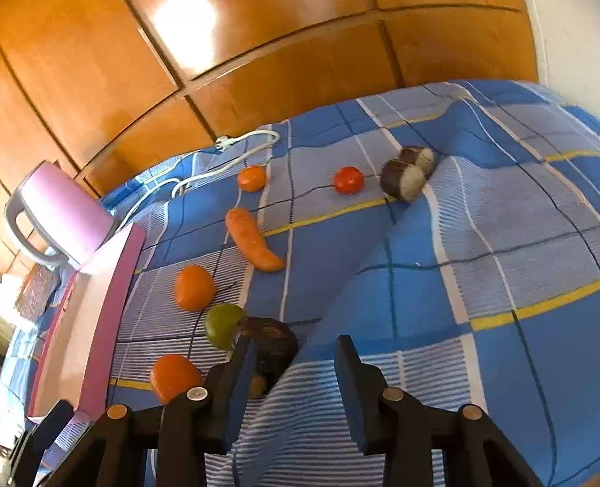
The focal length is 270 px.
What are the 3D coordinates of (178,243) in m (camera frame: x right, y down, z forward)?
(-0.157, -0.002, 0.329)

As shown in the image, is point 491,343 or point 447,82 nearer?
point 491,343

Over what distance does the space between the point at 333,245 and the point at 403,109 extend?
29.0 centimetres

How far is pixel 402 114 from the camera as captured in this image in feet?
1.17

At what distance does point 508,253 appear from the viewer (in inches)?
5.87

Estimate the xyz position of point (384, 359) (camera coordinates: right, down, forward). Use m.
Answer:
(0.047, 0.064, 0.136)

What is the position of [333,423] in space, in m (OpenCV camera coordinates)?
(0.018, 0.091, 0.116)

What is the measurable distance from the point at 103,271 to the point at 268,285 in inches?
13.71

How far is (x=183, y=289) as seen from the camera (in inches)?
8.29

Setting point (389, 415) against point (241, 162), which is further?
point (241, 162)

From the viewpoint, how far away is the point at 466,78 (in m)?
0.41

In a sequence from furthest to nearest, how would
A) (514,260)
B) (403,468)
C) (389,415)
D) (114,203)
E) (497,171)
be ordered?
(114,203) > (497,171) > (514,260) > (389,415) > (403,468)

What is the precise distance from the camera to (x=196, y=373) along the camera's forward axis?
155 millimetres

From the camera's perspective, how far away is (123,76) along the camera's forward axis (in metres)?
0.40

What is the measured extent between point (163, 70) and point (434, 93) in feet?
1.65

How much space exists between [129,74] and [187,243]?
1.383 feet

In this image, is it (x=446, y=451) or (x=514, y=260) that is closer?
(x=446, y=451)

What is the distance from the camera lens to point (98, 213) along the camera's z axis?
45.1 centimetres

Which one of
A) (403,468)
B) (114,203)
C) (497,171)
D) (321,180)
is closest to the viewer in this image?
(403,468)

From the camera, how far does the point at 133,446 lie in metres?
0.05

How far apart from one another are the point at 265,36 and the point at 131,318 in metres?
0.50

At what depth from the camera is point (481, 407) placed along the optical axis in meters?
0.10

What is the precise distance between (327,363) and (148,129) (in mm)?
596
